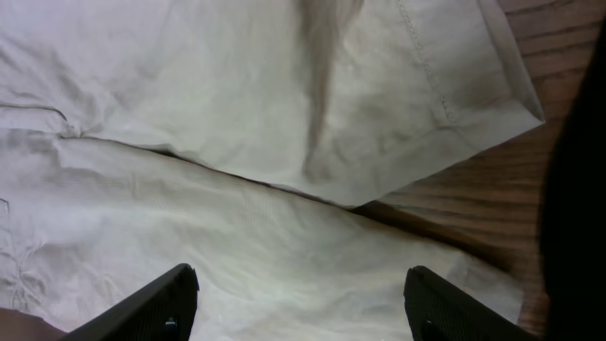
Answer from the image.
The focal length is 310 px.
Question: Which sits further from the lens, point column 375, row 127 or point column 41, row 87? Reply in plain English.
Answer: That would be point column 41, row 87.

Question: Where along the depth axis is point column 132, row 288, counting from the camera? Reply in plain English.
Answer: Roughly 0.276 meters.

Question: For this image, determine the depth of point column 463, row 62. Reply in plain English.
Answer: 0.143 meters or so.

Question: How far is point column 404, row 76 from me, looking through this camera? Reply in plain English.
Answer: Estimated at 0.155 meters.

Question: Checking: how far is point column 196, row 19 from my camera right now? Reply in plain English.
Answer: Roughly 0.189 meters.

